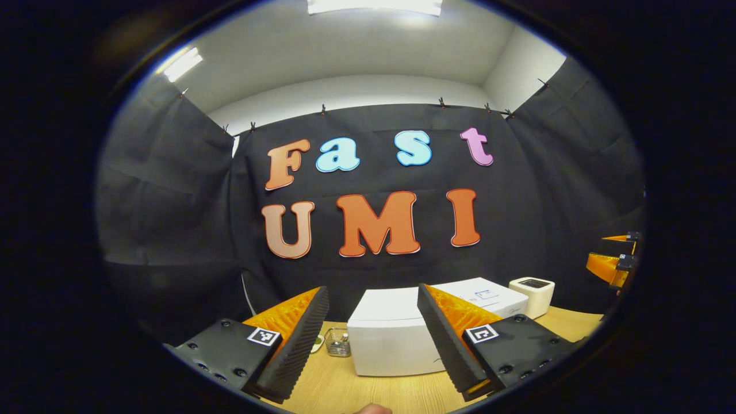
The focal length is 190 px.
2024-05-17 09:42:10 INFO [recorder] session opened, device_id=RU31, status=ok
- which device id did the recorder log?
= Device ID RU31
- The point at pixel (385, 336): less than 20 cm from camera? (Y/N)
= N
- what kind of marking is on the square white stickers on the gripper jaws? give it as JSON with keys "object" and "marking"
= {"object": "square white stickers on gripper jaws", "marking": "black-and-white fiducial tag pattern"}
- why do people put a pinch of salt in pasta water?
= It seasons the pasta as it cooks.
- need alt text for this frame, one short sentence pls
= Fisheye view of a two-jaw gripper over a wooden table, with colourful letters on a black curtain behind.
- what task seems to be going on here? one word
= Manipulation
